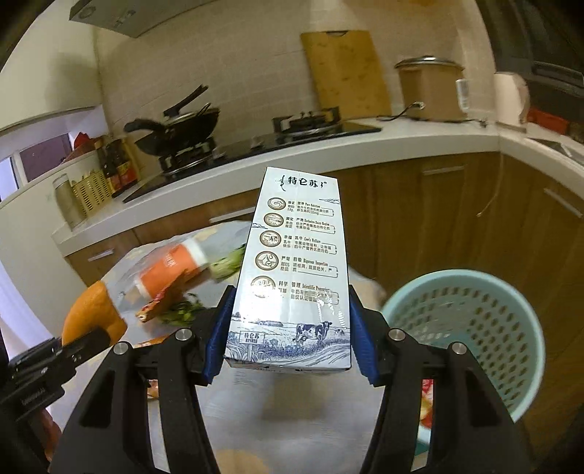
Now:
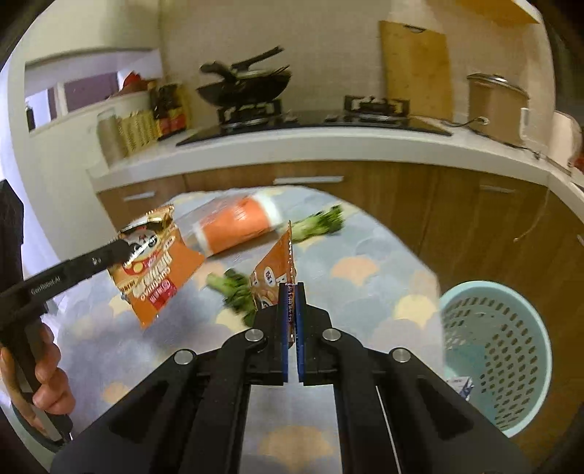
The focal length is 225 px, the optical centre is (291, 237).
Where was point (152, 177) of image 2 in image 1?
[107, 236]
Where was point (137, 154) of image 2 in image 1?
[95, 214]
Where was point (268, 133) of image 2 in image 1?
[201, 174]
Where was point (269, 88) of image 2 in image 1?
[202, 127]
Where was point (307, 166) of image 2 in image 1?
[237, 199]
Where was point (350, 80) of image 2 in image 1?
[282, 100]
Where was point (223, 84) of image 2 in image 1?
[155, 135]
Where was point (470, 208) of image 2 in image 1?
[418, 197]
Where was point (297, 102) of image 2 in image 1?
[232, 135]
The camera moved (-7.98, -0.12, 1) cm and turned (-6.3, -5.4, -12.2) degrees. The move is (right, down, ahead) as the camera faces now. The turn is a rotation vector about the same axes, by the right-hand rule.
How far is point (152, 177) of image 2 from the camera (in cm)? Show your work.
Match in image 1: (107, 236)
Lens distortion: too large to triangulate
Estimated depth ≈ 48.8 cm
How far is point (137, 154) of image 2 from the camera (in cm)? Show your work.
Match in image 1: (95, 214)
Lens distortion: too large to triangulate
Estimated depth ≈ 60.9 cm
